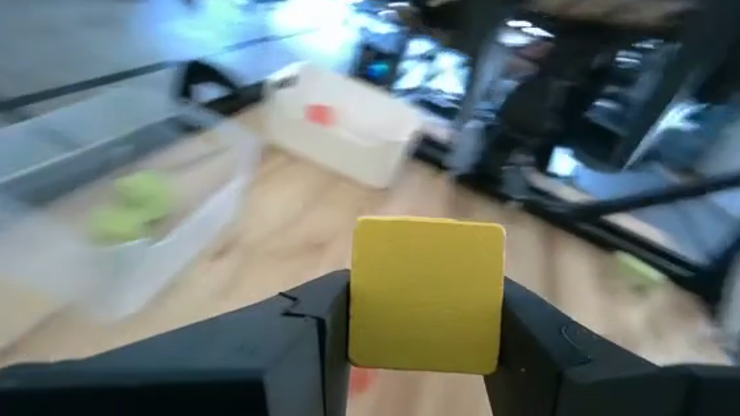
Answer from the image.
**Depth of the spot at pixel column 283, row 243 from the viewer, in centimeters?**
42.3 cm

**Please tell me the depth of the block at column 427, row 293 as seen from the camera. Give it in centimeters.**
7.9 cm

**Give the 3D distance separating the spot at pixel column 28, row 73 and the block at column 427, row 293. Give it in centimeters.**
265.3 cm

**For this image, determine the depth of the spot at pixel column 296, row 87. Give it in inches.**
24.3 in

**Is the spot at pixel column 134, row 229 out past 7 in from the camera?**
yes

